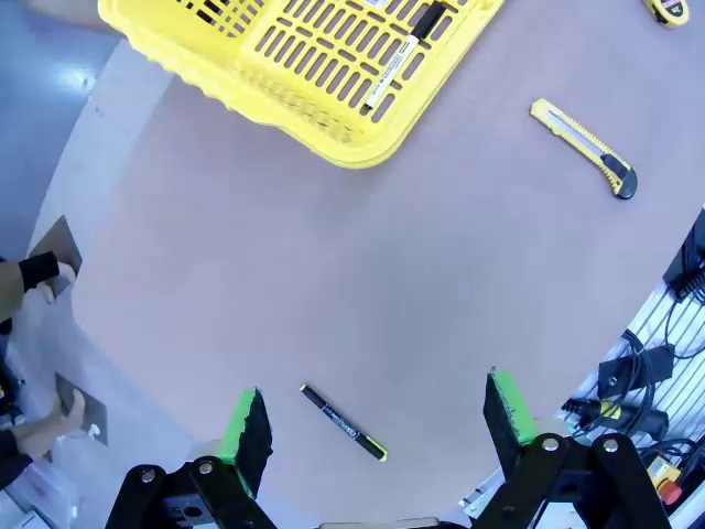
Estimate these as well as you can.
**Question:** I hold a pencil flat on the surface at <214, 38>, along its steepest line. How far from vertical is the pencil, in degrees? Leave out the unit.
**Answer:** 9

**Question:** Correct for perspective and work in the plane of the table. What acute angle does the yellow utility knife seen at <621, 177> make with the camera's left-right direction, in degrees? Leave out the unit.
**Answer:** 34

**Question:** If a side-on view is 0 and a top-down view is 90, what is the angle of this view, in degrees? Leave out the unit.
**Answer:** 77

